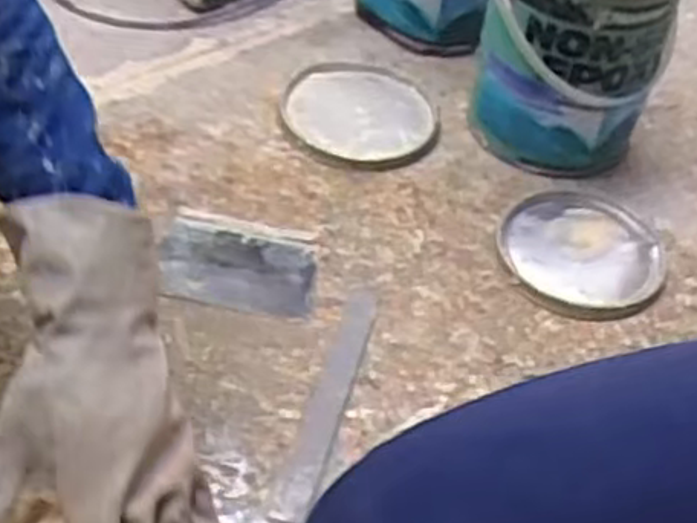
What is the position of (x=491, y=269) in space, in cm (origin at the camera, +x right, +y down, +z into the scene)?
(12.8, 0.9, 91.3)

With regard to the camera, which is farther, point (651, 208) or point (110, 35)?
point (110, 35)

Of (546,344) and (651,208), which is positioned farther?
(651,208)

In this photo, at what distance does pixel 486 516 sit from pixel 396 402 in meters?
0.387

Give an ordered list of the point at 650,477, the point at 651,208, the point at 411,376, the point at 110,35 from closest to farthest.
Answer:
the point at 650,477
the point at 411,376
the point at 651,208
the point at 110,35

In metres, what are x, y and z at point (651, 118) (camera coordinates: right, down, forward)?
(0.326, -0.150, 1.113)

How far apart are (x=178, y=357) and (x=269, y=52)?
0.450 m

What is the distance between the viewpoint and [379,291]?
34.71 inches

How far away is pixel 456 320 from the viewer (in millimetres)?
863

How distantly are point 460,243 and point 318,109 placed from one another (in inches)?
8.57

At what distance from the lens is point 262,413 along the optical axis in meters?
0.774

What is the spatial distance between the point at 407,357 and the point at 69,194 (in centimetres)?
31.3

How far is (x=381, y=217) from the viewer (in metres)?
0.951

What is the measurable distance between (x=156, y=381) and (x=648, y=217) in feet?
1.823

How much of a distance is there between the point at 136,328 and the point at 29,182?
0.335 ft

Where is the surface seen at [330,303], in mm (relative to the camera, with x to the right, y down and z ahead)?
(-13, 37, 866)

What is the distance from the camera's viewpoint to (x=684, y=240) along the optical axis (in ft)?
3.201

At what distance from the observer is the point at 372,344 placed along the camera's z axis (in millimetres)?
832

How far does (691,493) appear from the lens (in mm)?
388

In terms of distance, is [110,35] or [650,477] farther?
[110,35]

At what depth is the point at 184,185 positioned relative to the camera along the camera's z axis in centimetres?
96.8

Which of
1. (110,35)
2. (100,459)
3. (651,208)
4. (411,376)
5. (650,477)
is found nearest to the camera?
(650,477)

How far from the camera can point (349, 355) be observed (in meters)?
0.825
